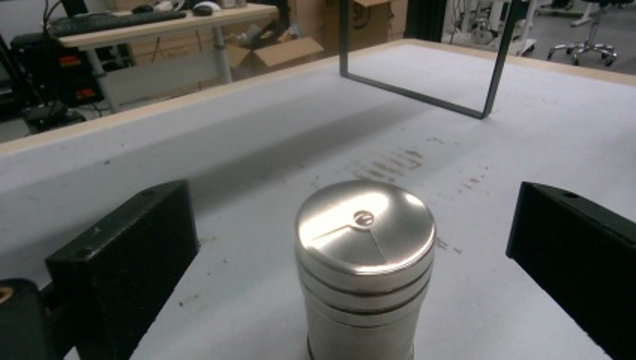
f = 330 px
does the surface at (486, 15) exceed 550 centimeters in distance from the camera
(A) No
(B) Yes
A
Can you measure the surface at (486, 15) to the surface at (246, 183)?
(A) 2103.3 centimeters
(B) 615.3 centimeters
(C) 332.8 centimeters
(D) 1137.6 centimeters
C
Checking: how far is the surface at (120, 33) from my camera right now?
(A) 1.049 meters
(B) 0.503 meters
A
